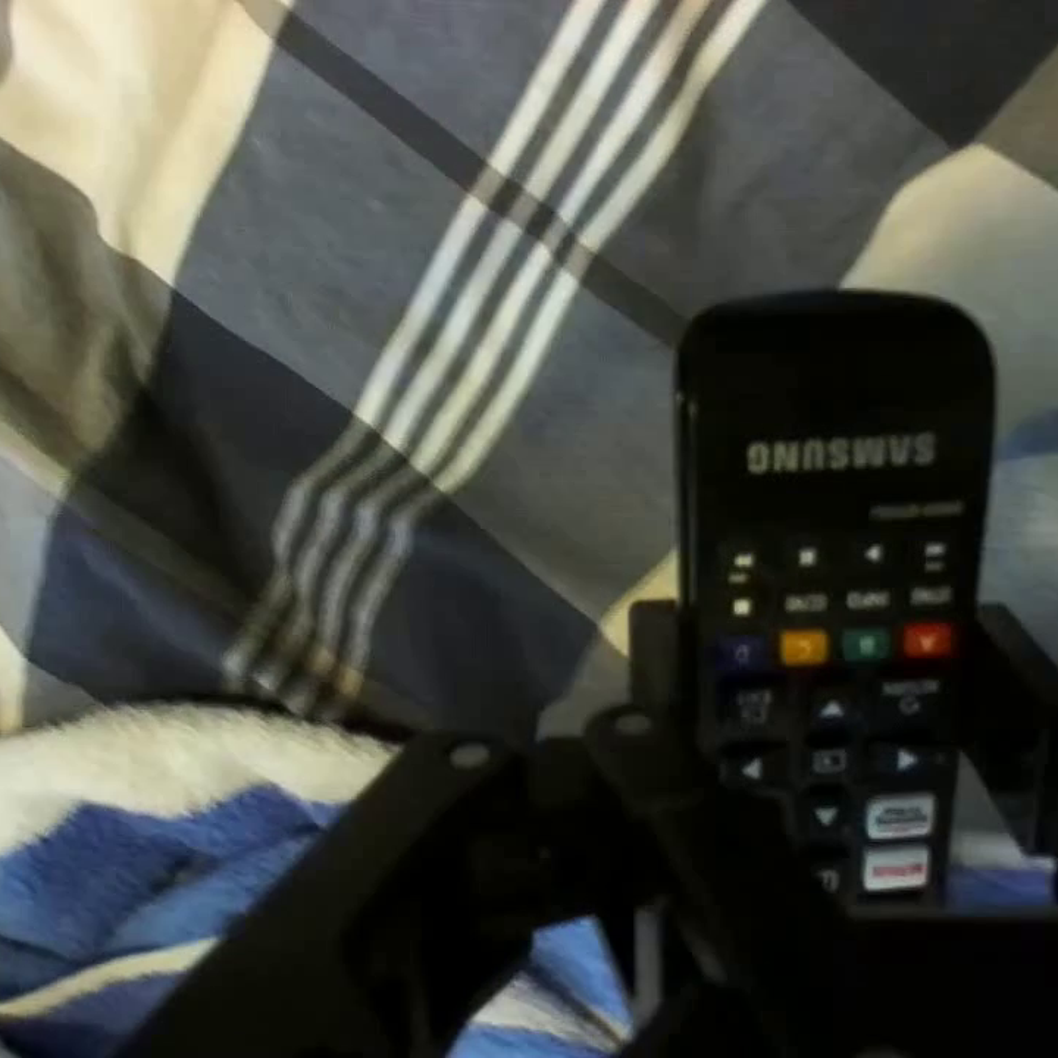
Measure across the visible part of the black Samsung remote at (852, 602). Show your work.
Actual size ≈ 4.1 cm
Edge pixels: (680, 594), (976, 609)
Size in pixels = √((976 - 680)² + (609 - 594)²) = 296 px
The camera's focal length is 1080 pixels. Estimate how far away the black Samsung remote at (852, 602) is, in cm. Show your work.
Depth = focal length × actual size / size in pixels = 1080 × 4.1 / 296 = 15.0 cm
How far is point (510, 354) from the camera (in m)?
0.288
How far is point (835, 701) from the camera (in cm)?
15.2
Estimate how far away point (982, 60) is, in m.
0.243
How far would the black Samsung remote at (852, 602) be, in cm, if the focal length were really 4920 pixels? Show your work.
Depth = focal length × actual size / size in pixels = 4920 × 4.1 / 296 = 68.1 cm
